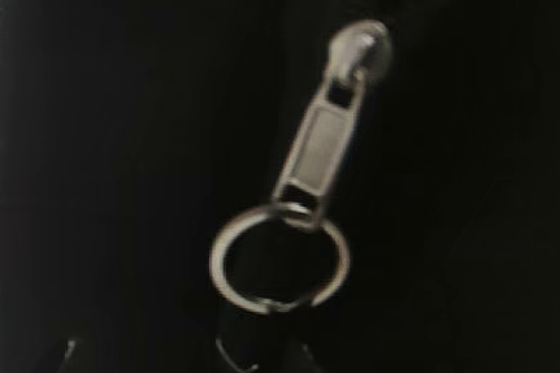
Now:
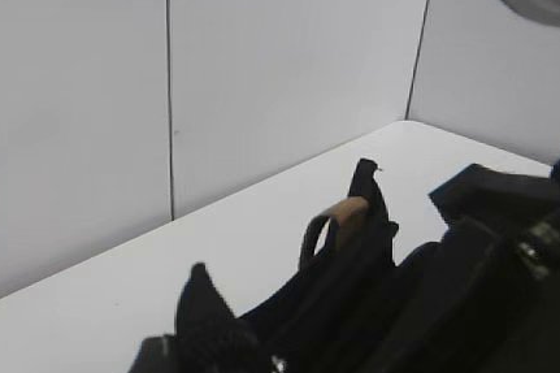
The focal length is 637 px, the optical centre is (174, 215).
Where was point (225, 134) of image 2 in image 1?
out of view
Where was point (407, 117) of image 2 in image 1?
out of view
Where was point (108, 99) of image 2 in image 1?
out of view
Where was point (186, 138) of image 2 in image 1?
out of view
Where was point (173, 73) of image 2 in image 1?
out of view
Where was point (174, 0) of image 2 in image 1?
out of view
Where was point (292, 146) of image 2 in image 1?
out of view
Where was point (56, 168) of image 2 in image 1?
out of view
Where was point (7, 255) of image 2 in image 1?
out of view
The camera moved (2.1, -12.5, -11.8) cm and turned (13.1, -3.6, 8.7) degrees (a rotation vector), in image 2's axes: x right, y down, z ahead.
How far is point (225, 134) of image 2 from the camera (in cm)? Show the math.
In image 1: out of view, so can't triangulate
Depth ~ 69.3 cm
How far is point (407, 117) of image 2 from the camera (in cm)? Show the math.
In image 1: out of view, so can't triangulate
Depth ~ 92.1 cm
